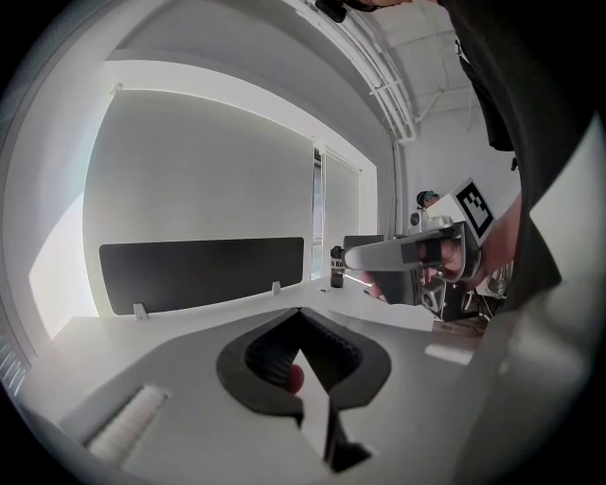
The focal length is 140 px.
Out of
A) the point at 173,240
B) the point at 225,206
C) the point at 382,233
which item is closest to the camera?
the point at 173,240

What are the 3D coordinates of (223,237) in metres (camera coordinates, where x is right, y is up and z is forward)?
(-0.377, 0.012, 0.653)

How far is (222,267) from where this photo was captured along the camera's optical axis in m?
0.473

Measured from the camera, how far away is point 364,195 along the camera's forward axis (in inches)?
64.60

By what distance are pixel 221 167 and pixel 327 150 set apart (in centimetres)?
93.2

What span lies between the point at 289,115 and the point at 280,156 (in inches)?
11.45

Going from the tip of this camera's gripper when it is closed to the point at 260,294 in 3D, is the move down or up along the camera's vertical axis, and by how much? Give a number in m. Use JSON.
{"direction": "down", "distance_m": 0.194}

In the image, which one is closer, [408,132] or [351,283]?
[351,283]

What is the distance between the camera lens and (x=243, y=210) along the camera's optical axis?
71.2 cm

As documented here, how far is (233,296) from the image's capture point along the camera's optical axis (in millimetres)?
506

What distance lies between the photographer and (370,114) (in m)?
1.520

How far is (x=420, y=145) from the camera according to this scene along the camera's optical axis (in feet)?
7.171

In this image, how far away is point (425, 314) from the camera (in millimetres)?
464

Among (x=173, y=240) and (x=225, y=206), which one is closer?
(x=173, y=240)

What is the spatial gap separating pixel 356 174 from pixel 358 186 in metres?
0.137

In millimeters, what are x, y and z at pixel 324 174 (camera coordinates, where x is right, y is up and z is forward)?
(201, 553, 1139)

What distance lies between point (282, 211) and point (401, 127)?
289.7 centimetres

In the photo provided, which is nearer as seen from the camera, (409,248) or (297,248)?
(409,248)

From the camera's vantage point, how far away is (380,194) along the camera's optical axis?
158.9 centimetres

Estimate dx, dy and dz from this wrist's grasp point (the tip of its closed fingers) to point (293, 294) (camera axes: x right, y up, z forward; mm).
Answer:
(-44, -204, 537)

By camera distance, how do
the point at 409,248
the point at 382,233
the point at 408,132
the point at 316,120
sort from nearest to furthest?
1. the point at 409,248
2. the point at 316,120
3. the point at 382,233
4. the point at 408,132

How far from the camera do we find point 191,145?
500mm

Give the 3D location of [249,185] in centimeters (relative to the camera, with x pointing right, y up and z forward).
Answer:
(-27.7, 29.7, 72.1)

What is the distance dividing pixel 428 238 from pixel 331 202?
3.895 feet

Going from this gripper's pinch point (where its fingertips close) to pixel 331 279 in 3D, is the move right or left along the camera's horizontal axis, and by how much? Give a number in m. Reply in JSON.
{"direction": "right", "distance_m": 0.156}

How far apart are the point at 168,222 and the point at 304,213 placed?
797 millimetres

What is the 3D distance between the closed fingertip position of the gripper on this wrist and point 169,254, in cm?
49.1
